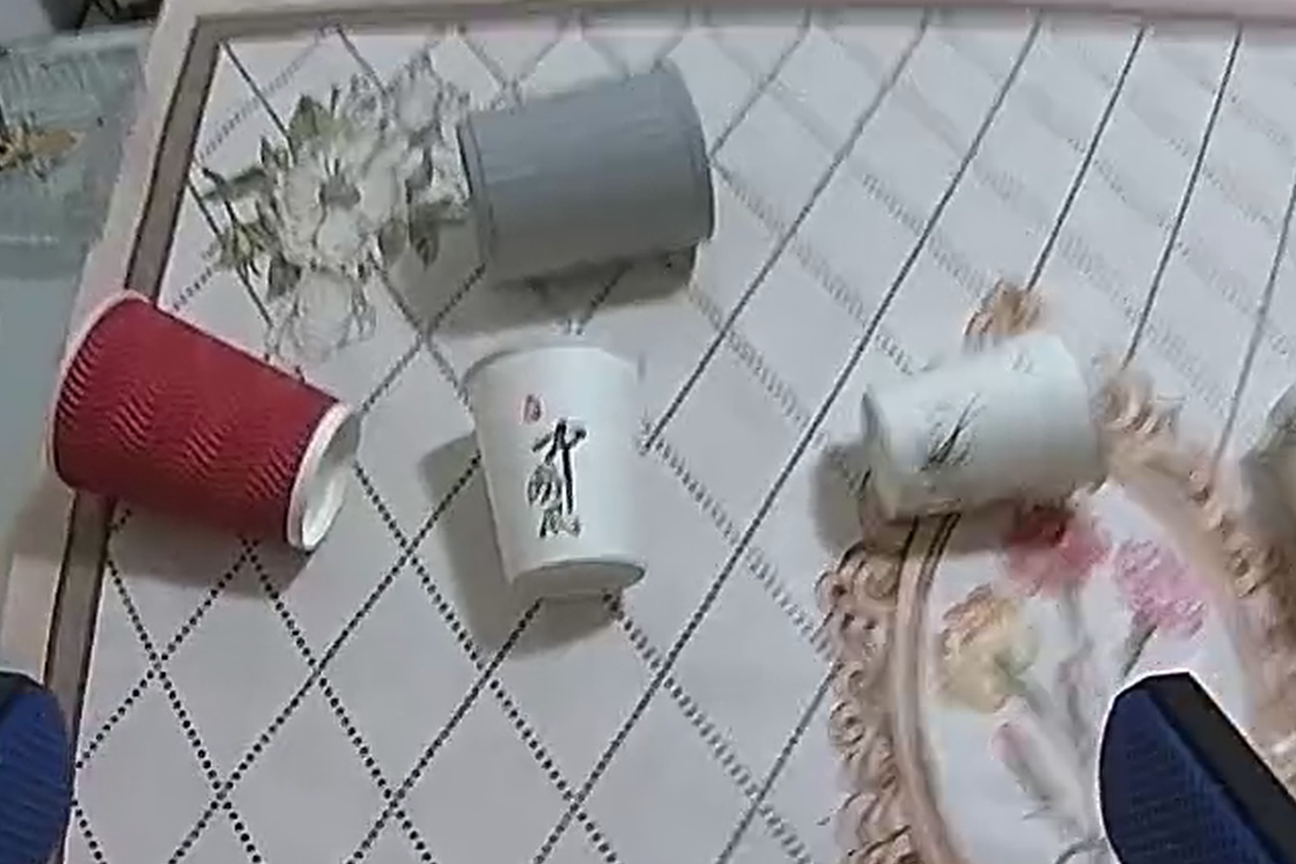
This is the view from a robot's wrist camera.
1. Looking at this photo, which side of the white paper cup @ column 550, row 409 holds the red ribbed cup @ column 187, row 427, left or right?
left
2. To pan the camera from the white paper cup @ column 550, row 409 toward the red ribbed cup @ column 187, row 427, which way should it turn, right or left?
left
